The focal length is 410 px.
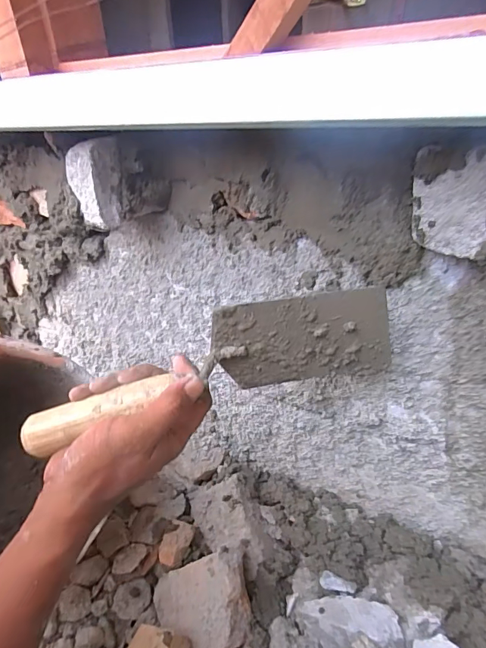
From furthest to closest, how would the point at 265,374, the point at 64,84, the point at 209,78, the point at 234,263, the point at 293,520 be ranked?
the point at 293,520 → the point at 234,263 → the point at 265,374 → the point at 64,84 → the point at 209,78

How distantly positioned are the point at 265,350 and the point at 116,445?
0.14 m

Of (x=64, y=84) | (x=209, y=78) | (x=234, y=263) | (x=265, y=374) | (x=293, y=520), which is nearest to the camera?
(x=209, y=78)

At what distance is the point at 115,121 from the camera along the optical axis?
0.28 m

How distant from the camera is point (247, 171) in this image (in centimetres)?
33.8

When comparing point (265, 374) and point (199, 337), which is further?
point (199, 337)

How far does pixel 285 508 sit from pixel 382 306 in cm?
29.3

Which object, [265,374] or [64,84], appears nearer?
[64,84]

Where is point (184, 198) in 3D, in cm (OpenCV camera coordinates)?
(-5.6, -12.0, 39.4)

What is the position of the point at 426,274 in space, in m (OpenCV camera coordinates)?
(0.139, -0.038, 0.312)

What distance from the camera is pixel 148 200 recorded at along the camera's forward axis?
39.6 centimetres

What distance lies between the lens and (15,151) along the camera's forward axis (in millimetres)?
449

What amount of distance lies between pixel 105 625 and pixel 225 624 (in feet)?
0.47

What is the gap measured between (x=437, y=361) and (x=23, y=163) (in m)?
0.47

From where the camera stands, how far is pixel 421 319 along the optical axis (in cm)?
33.1

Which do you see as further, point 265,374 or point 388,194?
point 265,374

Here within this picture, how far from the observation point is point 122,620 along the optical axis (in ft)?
1.48

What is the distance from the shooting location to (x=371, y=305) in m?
0.30

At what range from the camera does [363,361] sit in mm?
340

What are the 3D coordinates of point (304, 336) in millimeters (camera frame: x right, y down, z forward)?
(49, 10, 330)

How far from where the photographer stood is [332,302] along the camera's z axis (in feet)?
1.01

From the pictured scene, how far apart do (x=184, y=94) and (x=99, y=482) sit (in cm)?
24.9

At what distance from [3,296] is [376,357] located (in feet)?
1.84
